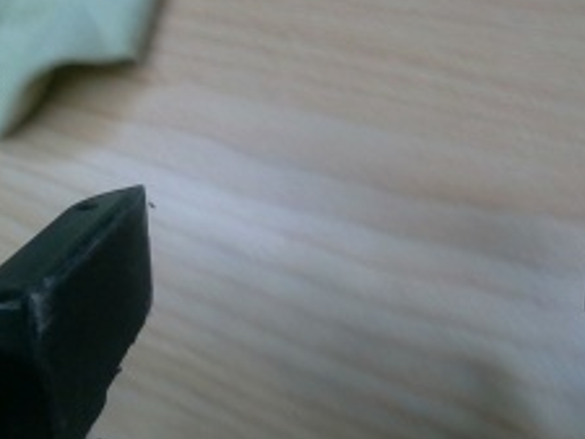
Tell me how far into the scene point (100,357) sits, measured from the camera. Use a full sentence.
The scene depth at point (100,357) is 80 millimetres.
Assess if point (120,388) is at a larger distance from the camera than point (196,97).
no
If you measured straight from point (313,159) to point (120,388) with a ruler, what would you get? Use a full sentence.
Point (313,159) and point (120,388) are 75 millimetres apart.
please estimate depth for point (453,45)
Use a full sentence.
From the lens, point (453,45) is about 171 millimetres away.
Kindly provide the distance between point (100,357) and point (453,45). Use a full sentence.
The estimated distance from point (453,45) to point (100,357) is 139 millimetres.
Compute the depth of point (172,81) in camera coordinates. Use a full sentence.
In this image, the depth of point (172,81) is roughly 176 millimetres.
